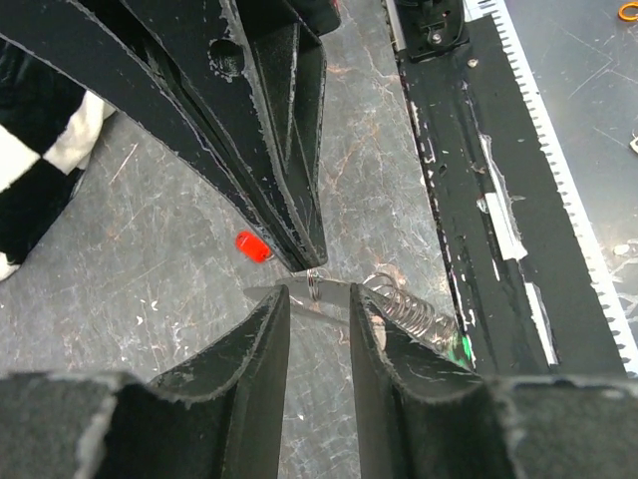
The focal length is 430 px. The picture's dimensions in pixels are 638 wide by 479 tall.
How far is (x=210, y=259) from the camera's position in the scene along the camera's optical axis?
50.0 centimetres

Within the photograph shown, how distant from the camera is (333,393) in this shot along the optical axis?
405 millimetres

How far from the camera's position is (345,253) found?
0.450 m

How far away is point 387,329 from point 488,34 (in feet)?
1.595

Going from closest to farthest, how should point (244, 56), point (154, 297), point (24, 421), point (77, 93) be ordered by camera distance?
1. point (24, 421)
2. point (244, 56)
3. point (154, 297)
4. point (77, 93)

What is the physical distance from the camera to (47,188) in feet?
1.851

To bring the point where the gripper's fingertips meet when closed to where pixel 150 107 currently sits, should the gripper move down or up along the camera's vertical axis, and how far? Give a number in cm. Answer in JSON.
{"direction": "up", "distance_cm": 5.2}

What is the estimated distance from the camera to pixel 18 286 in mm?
586

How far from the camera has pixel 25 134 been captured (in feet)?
1.697

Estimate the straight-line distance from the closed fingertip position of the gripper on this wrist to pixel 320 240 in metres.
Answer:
0.019

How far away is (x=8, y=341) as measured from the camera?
1.835 ft

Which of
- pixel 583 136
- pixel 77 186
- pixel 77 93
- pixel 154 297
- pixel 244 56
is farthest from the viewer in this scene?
pixel 77 186

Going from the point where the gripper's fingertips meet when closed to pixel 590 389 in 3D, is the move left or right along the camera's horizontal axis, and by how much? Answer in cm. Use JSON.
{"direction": "right", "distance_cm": 2.1}

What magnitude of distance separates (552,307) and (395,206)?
17.5cm

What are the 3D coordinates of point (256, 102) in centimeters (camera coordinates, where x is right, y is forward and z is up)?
(-1.6, 10.8, 3.4)

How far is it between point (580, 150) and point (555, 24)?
0.157 metres

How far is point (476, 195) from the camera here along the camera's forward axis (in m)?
0.425

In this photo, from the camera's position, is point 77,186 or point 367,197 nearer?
point 367,197

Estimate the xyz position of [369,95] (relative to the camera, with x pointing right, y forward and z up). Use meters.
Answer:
(0.060, 0.508, 0.170)

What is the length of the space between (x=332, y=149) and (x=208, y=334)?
0.819ft

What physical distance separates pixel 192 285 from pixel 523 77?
42.8cm

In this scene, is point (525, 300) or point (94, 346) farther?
point (94, 346)

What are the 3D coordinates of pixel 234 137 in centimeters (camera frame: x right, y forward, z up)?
(-2.2, 11.4, 2.7)

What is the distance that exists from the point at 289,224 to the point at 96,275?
0.497 metres

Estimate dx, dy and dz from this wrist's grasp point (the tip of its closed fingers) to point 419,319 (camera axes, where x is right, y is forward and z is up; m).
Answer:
(0.093, 0.246, -0.055)

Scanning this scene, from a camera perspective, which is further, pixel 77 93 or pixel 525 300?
pixel 77 93

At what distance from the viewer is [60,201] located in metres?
0.596
